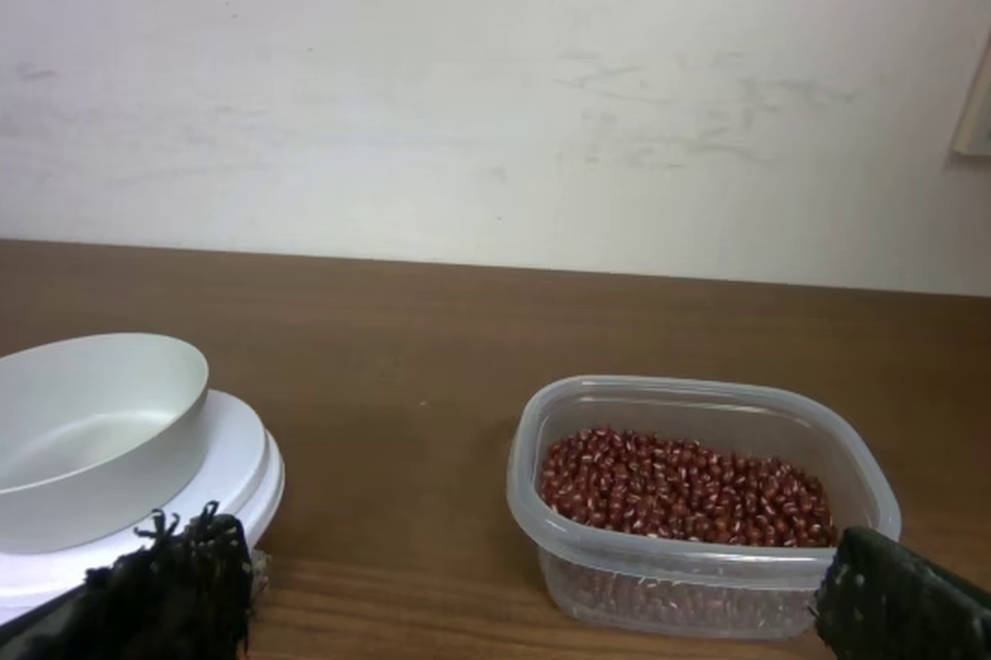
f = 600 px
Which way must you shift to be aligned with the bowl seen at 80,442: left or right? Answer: Left.
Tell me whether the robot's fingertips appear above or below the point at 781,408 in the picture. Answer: Below.
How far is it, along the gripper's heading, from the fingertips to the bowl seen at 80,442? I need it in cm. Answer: Roughly 18.1 cm.
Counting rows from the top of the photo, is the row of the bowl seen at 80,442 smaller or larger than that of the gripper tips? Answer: Smaller.
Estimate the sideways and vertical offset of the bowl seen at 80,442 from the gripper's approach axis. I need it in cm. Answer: Left by 24.1 cm, then down by 10.8 cm.
